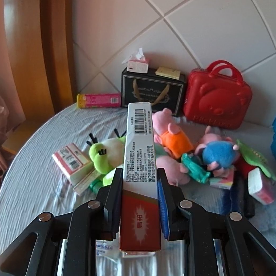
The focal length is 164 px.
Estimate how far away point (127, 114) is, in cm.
75.5
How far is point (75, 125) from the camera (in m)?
0.671
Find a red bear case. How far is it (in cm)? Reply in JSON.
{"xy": [217, 102], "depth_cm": 62.4}
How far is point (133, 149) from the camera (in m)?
0.123
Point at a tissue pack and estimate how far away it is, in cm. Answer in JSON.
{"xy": [70, 161], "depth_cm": 46.2}
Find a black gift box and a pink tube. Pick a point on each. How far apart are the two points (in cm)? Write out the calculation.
Black gift box: pixel (152, 92), depth ≈ 71.0 cm
Pink tube: pixel (98, 100), depth ≈ 74.2 cm
Gap in the image plane ≈ 25.5 cm
Depth gap = 74.2 − 71.0 = 3.2 cm
Straight-line distance = √(gap in the image plane² + depth gap²) = √(25.5² + 3.2²) = 25.7 cm
